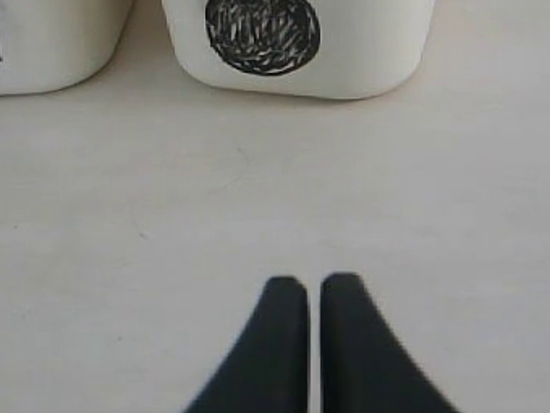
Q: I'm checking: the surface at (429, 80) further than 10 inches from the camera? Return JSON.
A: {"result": true}
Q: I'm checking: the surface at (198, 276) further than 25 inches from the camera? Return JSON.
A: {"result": false}
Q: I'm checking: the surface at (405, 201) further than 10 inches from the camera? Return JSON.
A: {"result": true}
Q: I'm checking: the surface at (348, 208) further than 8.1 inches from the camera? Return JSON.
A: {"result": true}
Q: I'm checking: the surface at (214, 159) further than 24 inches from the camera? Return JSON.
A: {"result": false}
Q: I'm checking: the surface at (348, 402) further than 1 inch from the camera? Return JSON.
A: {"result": true}
